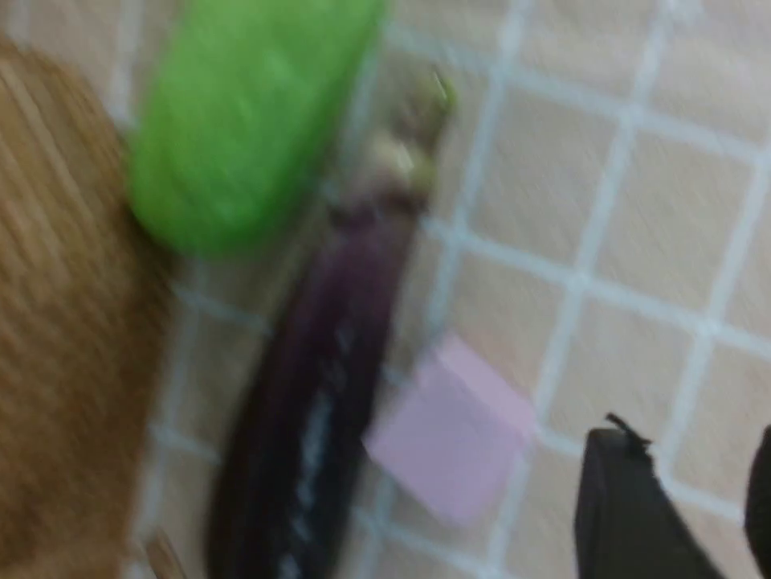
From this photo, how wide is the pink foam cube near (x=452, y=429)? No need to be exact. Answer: Approximately 4 centimetres.
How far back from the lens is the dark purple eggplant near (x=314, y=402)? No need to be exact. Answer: Estimated at 20 centimetres.
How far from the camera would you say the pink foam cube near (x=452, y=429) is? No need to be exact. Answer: It's about 20 centimetres away.
